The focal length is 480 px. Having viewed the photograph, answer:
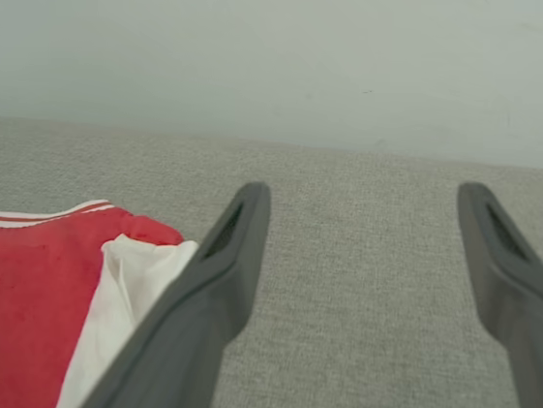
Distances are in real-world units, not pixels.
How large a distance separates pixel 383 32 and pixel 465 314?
361mm

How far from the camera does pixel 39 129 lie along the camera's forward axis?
1.429ft

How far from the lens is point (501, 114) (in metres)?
0.51

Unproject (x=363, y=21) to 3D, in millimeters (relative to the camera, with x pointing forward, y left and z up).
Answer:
(492, -99, 199)

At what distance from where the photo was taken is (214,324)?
0.08 m

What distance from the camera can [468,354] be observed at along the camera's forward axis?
0.688 feet

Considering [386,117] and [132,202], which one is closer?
[132,202]

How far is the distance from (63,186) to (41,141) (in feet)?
0.30

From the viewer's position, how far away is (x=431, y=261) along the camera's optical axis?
0.26 meters

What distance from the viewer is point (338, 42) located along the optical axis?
513mm

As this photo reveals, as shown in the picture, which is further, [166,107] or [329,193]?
[166,107]

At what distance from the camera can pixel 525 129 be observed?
1.662ft

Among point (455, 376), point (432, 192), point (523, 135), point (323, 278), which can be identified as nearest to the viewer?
point (455, 376)

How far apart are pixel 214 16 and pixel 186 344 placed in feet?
1.71

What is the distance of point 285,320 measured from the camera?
231 millimetres

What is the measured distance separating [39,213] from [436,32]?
1.321ft

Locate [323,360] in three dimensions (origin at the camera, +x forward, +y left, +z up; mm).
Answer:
(213, -24, -69)

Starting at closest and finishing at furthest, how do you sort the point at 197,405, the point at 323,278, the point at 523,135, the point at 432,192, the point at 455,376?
the point at 197,405, the point at 455,376, the point at 323,278, the point at 432,192, the point at 523,135

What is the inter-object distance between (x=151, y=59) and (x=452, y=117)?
14.53 inches

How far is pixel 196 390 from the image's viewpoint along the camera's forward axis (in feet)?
0.25

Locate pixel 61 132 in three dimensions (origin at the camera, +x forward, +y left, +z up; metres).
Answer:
(0.432, 0.176, 0.062)

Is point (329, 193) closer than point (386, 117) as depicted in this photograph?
Yes

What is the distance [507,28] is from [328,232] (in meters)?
0.34
